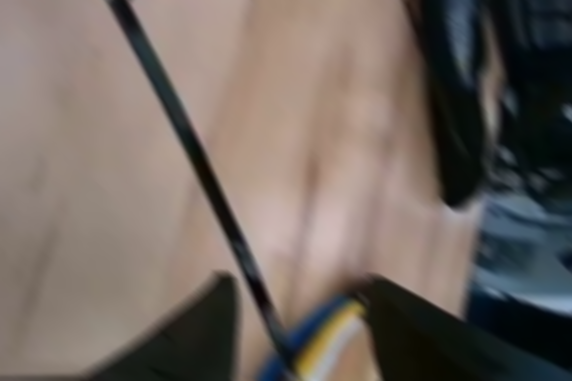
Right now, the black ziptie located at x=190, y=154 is 5 centimetres from the gripper tips.
